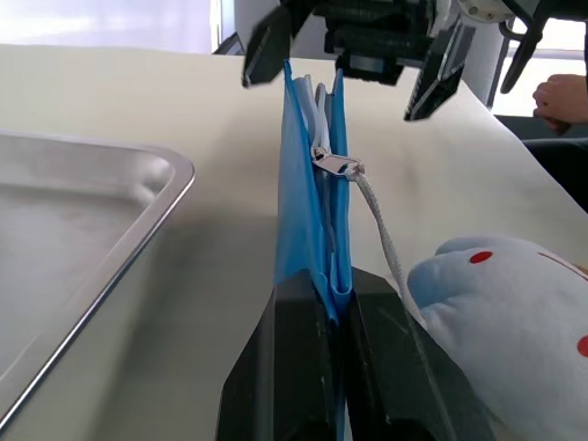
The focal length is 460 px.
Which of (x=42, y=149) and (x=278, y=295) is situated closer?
(x=278, y=295)

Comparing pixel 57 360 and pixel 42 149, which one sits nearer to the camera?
pixel 57 360

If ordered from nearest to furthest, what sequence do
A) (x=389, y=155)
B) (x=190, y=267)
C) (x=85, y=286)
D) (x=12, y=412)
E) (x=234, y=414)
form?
(x=234, y=414)
(x=12, y=412)
(x=85, y=286)
(x=190, y=267)
(x=389, y=155)

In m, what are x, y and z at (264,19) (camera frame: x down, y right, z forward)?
(-0.099, -0.015, 0.226)

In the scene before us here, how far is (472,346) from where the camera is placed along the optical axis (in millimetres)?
151

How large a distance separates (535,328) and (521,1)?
210 millimetres

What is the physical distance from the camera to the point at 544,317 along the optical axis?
0.142 metres

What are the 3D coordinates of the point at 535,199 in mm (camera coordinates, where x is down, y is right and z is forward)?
(-14, 166, 314)

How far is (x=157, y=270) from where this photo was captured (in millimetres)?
226

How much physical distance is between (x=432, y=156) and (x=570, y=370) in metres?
0.262

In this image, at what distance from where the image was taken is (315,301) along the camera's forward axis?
0.074 m

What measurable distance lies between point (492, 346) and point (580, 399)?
0.089 ft

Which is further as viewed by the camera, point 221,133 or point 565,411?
point 221,133

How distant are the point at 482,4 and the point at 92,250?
10.34 inches

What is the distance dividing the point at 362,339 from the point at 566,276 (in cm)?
11.7

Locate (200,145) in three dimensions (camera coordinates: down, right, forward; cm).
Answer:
(-6.0, -7.5, 36.6)

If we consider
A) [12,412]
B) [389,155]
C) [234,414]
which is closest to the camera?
[234,414]

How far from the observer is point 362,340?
0.222 feet

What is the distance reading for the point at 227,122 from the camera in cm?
41.3

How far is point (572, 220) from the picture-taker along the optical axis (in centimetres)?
29.3

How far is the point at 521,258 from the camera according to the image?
16.0 centimetres

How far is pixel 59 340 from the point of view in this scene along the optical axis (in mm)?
145
